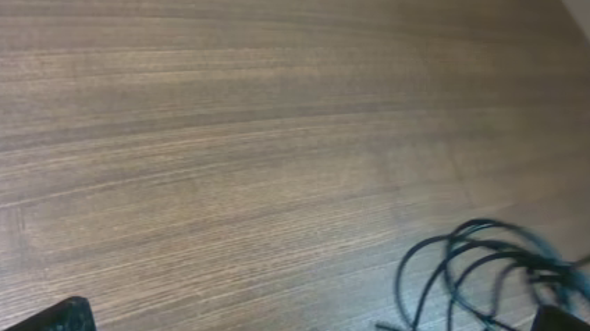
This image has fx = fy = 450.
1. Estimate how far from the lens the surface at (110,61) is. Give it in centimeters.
About 43.4 centimeters.
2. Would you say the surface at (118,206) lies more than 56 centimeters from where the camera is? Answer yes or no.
No.
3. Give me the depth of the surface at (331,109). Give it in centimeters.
About 50.5 centimeters.
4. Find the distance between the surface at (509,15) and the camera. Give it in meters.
About 0.744 meters.
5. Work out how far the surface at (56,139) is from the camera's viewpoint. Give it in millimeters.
About 382 millimeters.
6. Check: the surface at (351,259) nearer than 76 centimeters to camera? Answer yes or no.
Yes.
